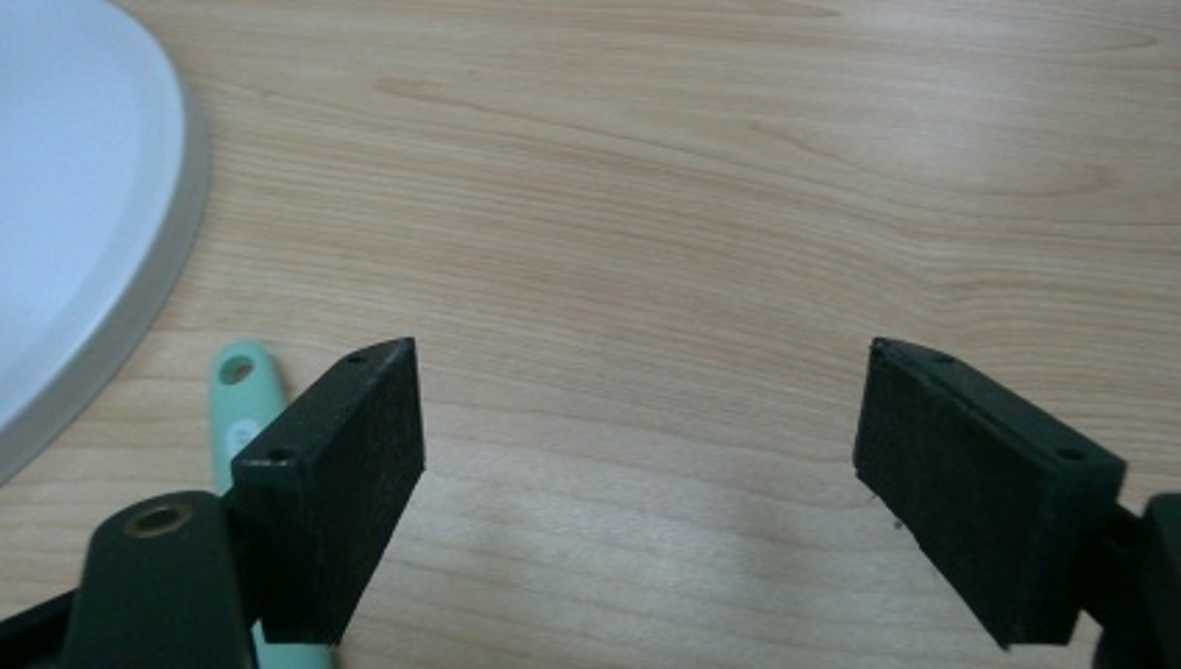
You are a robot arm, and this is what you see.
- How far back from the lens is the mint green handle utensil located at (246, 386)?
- 5.3 inches.
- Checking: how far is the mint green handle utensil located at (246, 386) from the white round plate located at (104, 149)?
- 3.5 inches.
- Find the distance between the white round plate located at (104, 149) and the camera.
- 6.5 inches.
